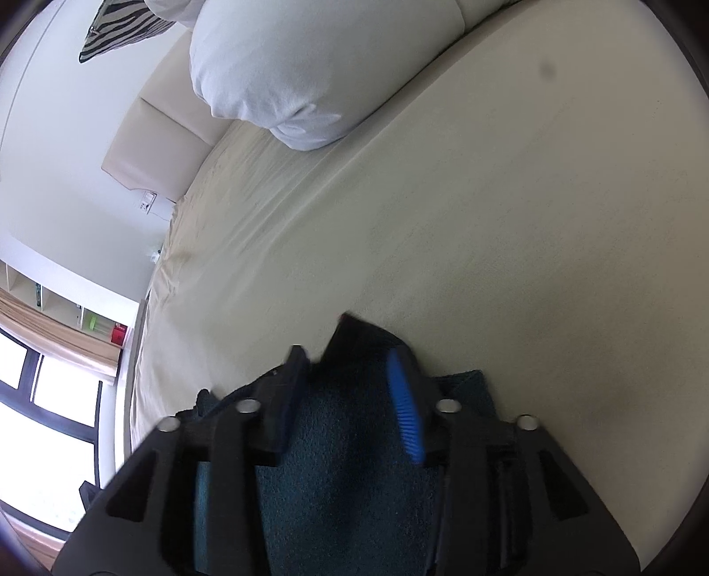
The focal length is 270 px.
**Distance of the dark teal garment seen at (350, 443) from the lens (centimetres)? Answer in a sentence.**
The range from the camera to the dark teal garment seen at (350, 443) is 12.6 cm.

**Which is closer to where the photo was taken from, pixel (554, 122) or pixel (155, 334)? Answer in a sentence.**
Between pixel (554, 122) and pixel (155, 334), the one closer to the camera is pixel (554, 122).

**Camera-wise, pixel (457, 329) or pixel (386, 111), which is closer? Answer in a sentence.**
Of pixel (457, 329) and pixel (386, 111), the lower depth value goes to pixel (457, 329).

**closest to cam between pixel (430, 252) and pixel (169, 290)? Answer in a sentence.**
Of pixel (430, 252) and pixel (169, 290), nearest the camera position is pixel (430, 252).

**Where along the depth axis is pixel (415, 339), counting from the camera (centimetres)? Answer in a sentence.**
The camera is separated from pixel (415, 339) by 13.5 cm.

